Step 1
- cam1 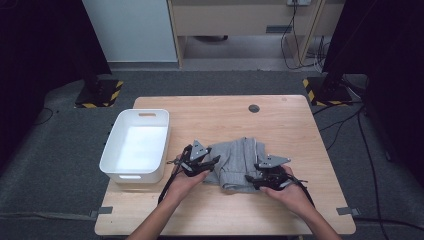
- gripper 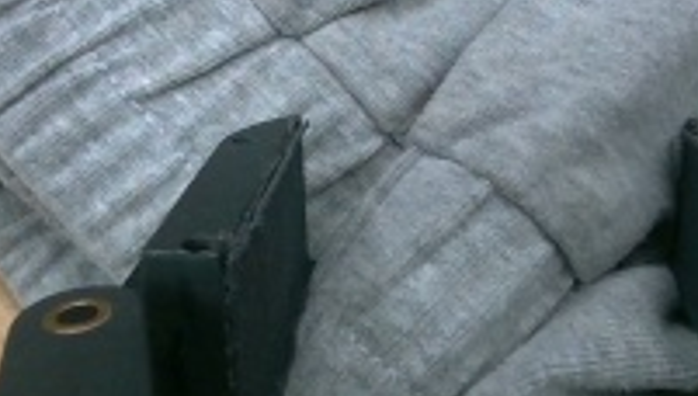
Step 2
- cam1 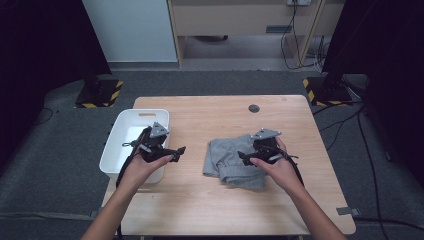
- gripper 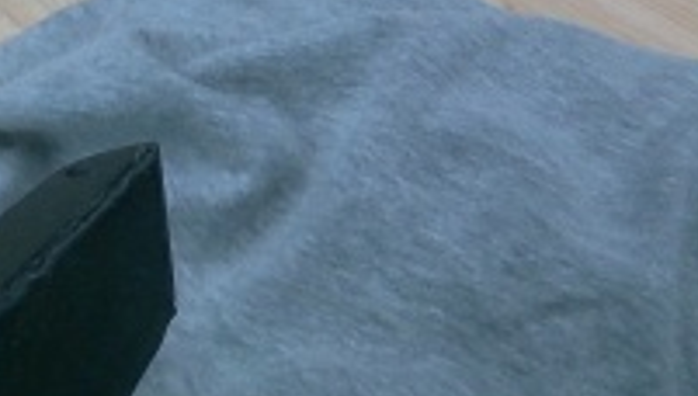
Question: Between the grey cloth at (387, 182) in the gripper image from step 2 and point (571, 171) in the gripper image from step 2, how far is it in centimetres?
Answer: Best guess: 3.6 centimetres.

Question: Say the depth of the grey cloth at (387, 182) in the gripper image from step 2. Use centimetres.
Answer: Roughly 14.8 centimetres.

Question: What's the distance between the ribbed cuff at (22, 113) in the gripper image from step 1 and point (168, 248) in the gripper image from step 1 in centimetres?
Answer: approx 4.4 centimetres

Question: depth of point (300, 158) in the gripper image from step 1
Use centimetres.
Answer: Somewhere near 9.3 centimetres.

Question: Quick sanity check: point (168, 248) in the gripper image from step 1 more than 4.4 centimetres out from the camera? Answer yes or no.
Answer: yes

